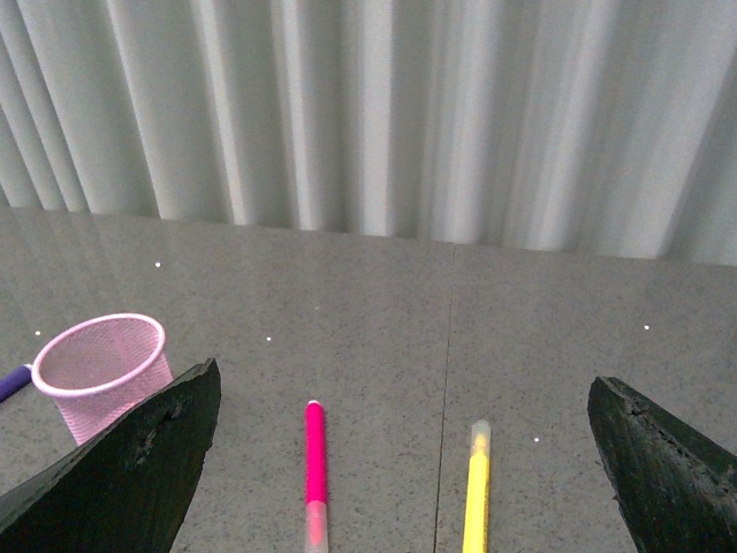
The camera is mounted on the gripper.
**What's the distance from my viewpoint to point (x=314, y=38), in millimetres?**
around 597 millimetres

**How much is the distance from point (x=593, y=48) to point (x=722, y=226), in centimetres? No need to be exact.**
around 31 centimetres

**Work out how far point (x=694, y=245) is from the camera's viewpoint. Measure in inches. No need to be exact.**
around 25 inches

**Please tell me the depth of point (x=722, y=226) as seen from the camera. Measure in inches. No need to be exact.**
around 24 inches

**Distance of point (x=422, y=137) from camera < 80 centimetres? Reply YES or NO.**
YES

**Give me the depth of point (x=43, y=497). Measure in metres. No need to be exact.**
around 0.06 metres

